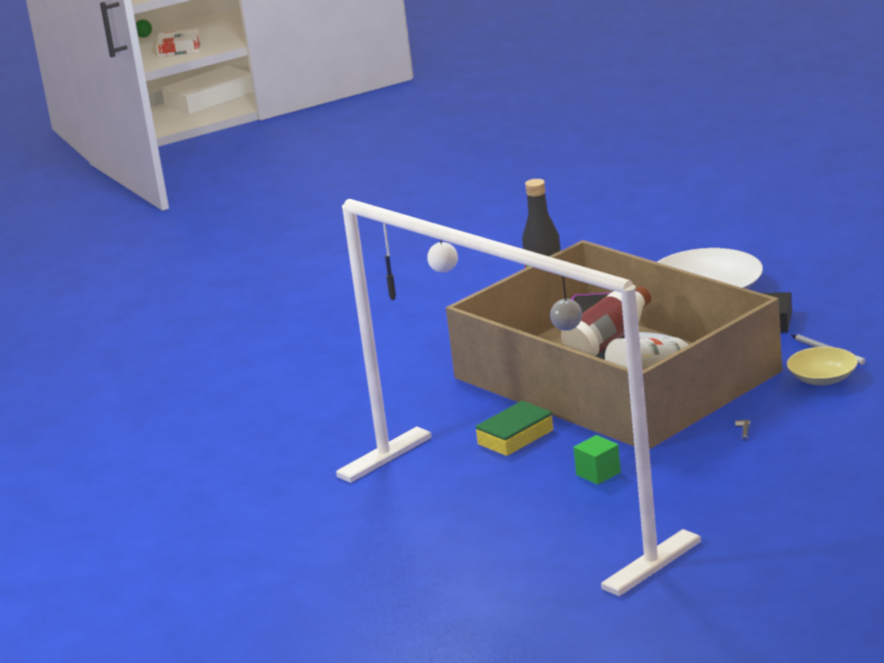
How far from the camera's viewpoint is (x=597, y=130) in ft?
14.009

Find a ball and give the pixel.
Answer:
(442, 257)

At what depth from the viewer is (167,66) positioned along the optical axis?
443.7cm

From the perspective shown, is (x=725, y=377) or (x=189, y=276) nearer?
(x=725, y=377)

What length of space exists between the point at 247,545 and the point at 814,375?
88.2cm

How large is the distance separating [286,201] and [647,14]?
1187 millimetres

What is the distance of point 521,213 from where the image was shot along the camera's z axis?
3.931m

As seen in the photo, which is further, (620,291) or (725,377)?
(725,377)

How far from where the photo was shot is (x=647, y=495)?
2.754m

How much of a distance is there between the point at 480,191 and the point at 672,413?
105.3 centimetres

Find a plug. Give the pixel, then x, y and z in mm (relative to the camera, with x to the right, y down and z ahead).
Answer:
[390, 279], at (-70, -71, 2975)

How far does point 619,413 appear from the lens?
3099mm

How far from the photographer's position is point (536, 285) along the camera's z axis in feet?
11.247

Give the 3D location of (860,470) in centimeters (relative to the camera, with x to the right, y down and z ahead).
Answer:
(56.8, 18.9, 296.6)

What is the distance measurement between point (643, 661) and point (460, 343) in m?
0.825

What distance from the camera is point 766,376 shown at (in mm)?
3234

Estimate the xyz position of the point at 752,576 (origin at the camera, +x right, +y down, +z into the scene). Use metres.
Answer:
(0.392, 0.309, 2.760)

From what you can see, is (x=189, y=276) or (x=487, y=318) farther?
(x=189, y=276)

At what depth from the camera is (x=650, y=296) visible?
10.805 feet
